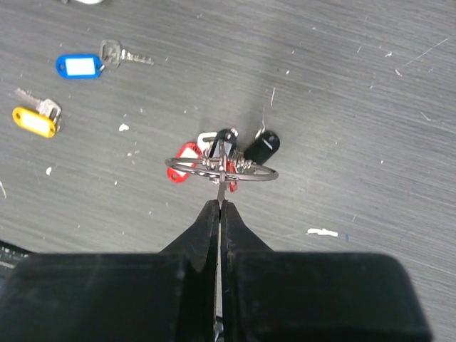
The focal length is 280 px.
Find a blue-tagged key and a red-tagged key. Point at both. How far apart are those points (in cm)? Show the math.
Blue-tagged key: at (73, 67), depth: about 26.9 cm
Red-tagged key: at (189, 151), depth: about 27.9 cm
Offset in the image plane: about 13.8 cm
Depth offset = 27.9 - 26.9 = 1.0 cm
Total distance = sqrt(offset in the image plane^2 + depth offset^2) = sqrt(13.8^2 + 1.0^2) = 13.8 cm
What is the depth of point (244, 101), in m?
0.265
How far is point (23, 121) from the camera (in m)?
0.292
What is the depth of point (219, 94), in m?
0.265
